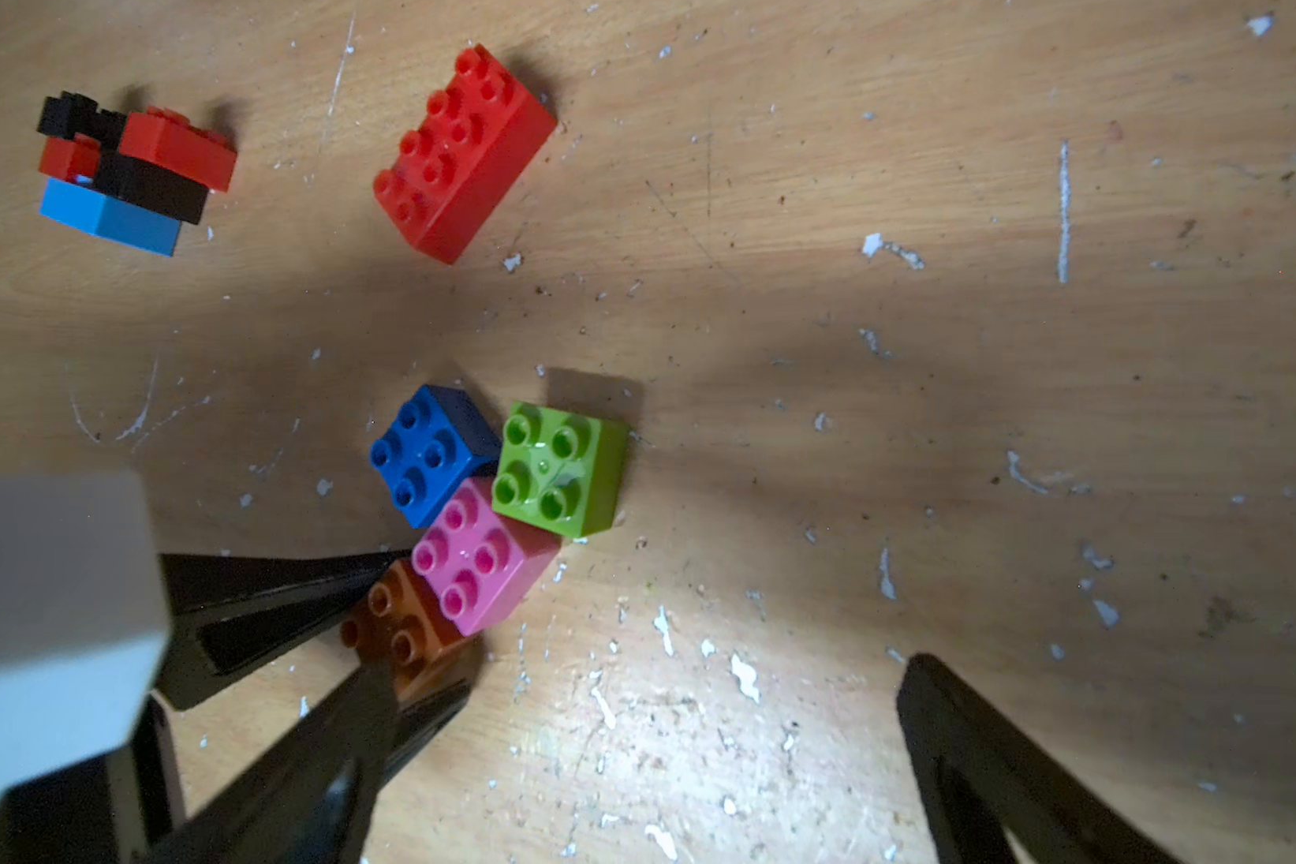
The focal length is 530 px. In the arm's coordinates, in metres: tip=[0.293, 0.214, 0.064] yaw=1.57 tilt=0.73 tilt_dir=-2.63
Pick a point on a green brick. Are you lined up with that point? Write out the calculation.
Green brick: at (563, 451)
Where the gripper would land if lowered straight down: (716, 615)
Offset right in the image ≈ -0.036 m
Offset up in the image ≈ 0.042 m
Image right, in the arm's axes = (cos(yaw), sin(yaw)) = (cos(1.57), sin(1.57)) = (0.001, 1.000)
Image up, in the arm's axes = (-sin(yaw), cos(yaw)) = (-1.000, 0.001)
Move = offset right × image right + offset up × image up = -0.036 × (0.001, 1.000) + 0.042 × (-1.000, 0.001) = (-0.042, -0.036) m
Target = tip + move = (0.293, 0.214) + (-0.042, -0.036) = (0.251, 0.178) m
Length of the move = √((-0.042)² + (-0.036)²) = 0.055 m
Lined up (within 0.02 m)? 0.055 ≥ 0.02, so no
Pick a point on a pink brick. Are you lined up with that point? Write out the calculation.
Pink brick: at (479, 556)
Where the gripper would land if lowered straight down: (716, 615)
Offset right in the image ≈ -0.064 m
Offset up in the image ≈ 0.013 m
Image right, in the arm's axes = (cos(yaw), sin(yaw)) = (cos(1.57), sin(1.57)) = (0.001, 1.000)
Image up, in the arm's axes = (-sin(yaw), cos(yaw)) = (-1.000, 0.001)
Move = offset right × image right + offset up × image up = -0.064 × (0.001, 1.000) + 0.013 × (-1.000, 0.001) = (-0.013, -0.064) m
Target = tip + move = (0.293, 0.214) + (-0.013, -0.064) = (0.280, 0.150) m
Length of the move = √((-0.013)² + (-0.064)²) = 0.065 m
Lined up (within 0.02 m)? 0.065 ≥ 0.02, so no
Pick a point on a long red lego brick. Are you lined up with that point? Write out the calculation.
Long red lego brick: at (474, 145)
Where the gripper would land if lowered straight down: (716, 615)
Offset right in the image ≈ -0.074 m
Offset up in the image ≈ 0.137 m
Image right, in the arm's axes = (cos(yaw), sin(yaw)) = (cos(1.57), sin(1.57)) = (0.001, 1.000)
Image up, in the arm's axes = (-sin(yaw), cos(yaw)) = (-1.000, 0.001)
Move = offset right × image right + offset up × image up = -0.074 × (0.001, 1.000) + 0.137 × (-1.000, 0.001) = (-0.137, -0.074) m
Target = tip + move = (0.293, 0.214) + (-0.137, -0.074) = (0.156, 0.140) m
Length of the move = √((-0.137)² + (-0.074)²) = 0.156 m
Lined up (within 0.02 m)? 0.156 ≥ 0.02, so no
